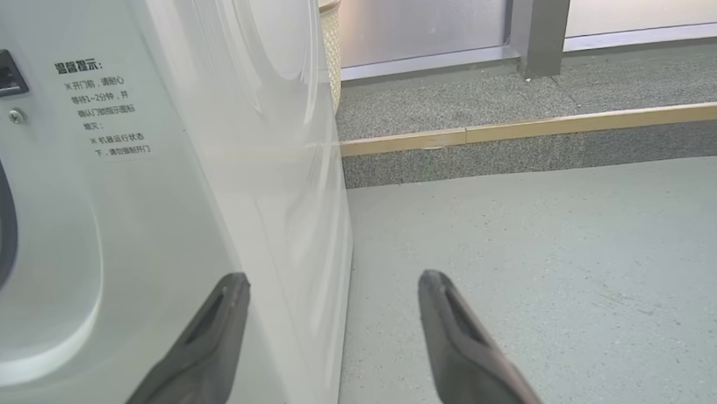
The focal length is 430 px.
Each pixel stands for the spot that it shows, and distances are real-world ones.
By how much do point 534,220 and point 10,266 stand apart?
0.78m

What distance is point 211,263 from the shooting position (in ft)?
0.81

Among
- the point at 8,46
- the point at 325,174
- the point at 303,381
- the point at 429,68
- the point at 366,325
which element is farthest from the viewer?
the point at 429,68

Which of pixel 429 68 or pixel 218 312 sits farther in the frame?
pixel 429 68

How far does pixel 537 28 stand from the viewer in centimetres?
100.2

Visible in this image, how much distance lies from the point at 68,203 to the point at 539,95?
0.96 m

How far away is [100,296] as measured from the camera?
267mm

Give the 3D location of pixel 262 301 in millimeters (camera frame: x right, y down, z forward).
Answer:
(-65, 68, 286)

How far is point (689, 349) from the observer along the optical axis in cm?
55.9

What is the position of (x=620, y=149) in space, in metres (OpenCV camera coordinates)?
(0.534, -0.106, 0.912)

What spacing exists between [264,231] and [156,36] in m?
0.15

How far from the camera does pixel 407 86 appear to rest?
43.53 inches

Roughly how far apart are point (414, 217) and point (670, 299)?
42.9 cm

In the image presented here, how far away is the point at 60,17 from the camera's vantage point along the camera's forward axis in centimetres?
17.3

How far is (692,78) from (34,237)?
46.74 inches

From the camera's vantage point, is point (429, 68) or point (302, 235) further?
point (429, 68)

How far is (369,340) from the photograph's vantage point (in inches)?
24.53

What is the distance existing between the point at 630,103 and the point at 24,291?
1.03 metres

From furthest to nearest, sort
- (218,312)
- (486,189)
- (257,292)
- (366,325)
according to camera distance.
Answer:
(486,189) > (366,325) > (257,292) > (218,312)

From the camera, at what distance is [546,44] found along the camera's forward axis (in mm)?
1021

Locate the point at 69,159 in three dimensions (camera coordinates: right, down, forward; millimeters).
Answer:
(-147, -22, 211)

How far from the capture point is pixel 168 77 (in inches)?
7.50

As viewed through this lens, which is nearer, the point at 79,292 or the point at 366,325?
the point at 79,292
